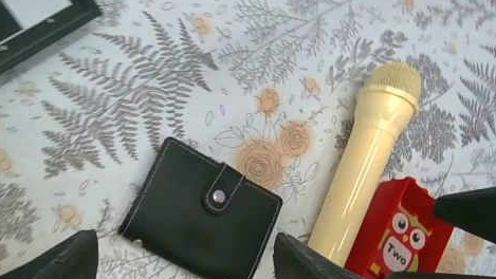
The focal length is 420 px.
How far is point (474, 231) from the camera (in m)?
0.220
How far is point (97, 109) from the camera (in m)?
0.299
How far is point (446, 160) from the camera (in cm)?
40.1
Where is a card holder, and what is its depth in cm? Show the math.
Pixel: (196, 215)
Opposite edges: (144, 185), (264, 247)
Span in the image = √((264 − 144)² + (247 − 185)²) = 135 px
Actual span ≈ 10.2 cm
Depth = focal length × actual span / span in the image = 420 × 10.2 / 135 = 31.7 cm
